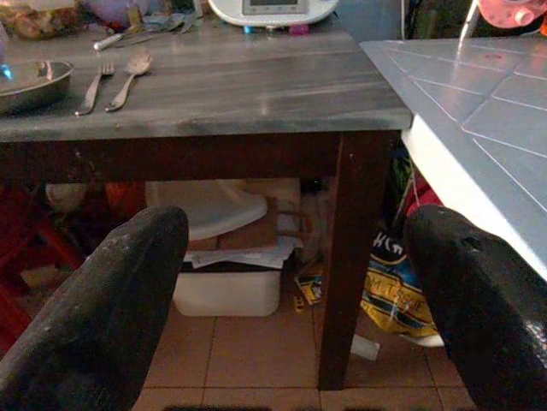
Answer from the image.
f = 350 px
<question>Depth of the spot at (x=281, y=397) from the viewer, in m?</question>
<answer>0.777 metres</answer>
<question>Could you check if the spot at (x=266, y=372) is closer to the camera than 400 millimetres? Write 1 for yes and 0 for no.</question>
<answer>0</answer>
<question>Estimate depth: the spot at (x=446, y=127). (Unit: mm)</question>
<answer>310 millimetres</answer>
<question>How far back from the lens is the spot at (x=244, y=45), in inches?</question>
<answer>22.2 inches</answer>
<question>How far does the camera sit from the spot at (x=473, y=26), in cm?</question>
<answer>57.4 centimetres</answer>
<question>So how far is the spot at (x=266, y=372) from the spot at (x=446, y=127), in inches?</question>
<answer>28.0 inches</answer>
